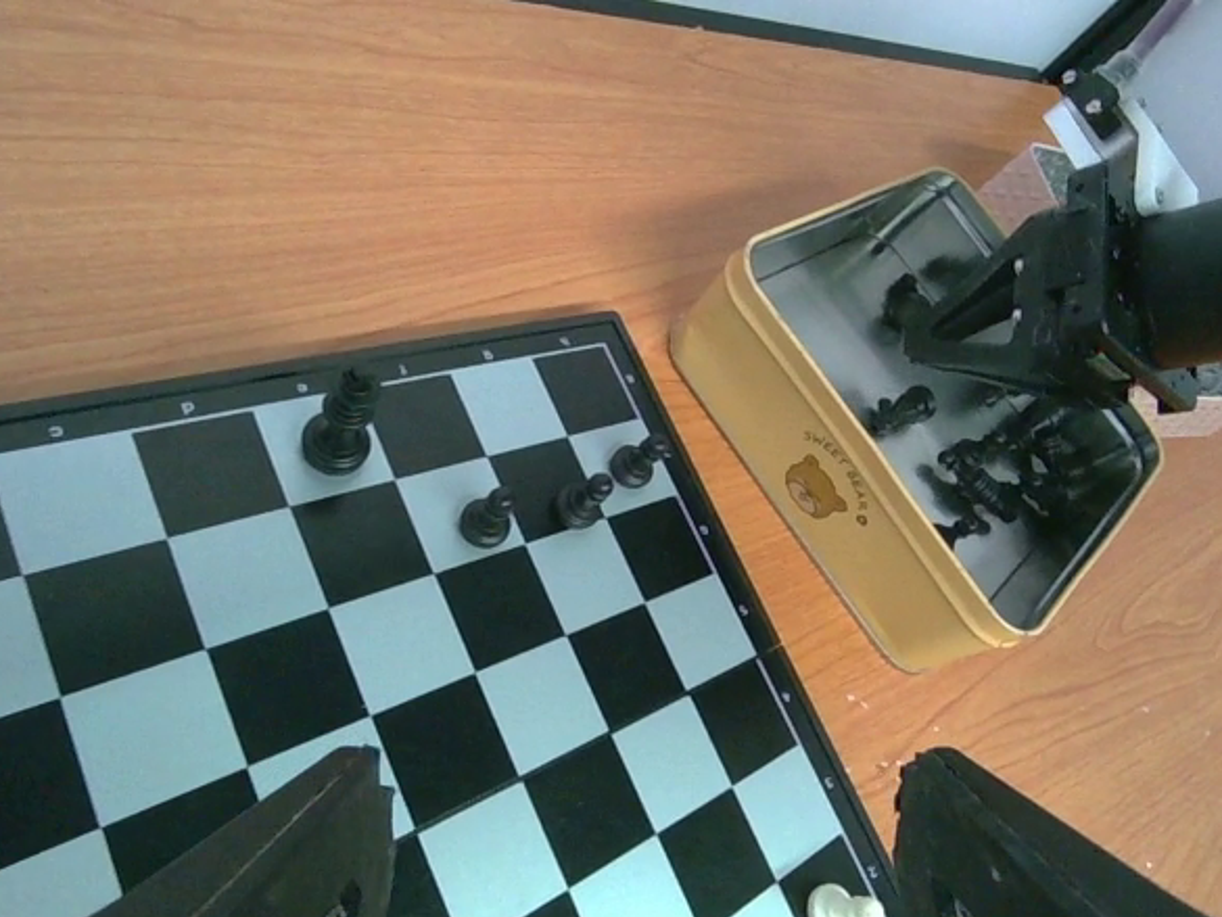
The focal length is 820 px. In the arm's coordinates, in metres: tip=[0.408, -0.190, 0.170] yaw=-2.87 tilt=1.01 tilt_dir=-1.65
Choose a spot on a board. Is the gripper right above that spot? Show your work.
Board: pixel (207, 615)
Going straight down, the gripper lands at: (388, 873)
Offset right in the image ≈ -0.054 m
Offset up in the image ≈ 0.059 m
Image right, in the arm's axes = (cos(yaw), sin(yaw)) = (cos(-2.87), sin(-2.87)) = (-0.963, -0.268)
Image up, in the arm's axes = (-sin(yaw), cos(yaw)) = (0.268, -0.963)
Move = offset right × image right + offset up × image up = -0.054 × (-0.963, -0.268) + 0.059 × (0.268, -0.963) = (0.068, -0.042) m
Goal = tip + move = (0.408, -0.190) + (0.068, -0.042) = (0.476, -0.232) m
Distance to move = √(0.068² + (-0.042)²) = 0.080 m
Lined up (within 0.02 m)? 0.080 ≥ 0.02, so no
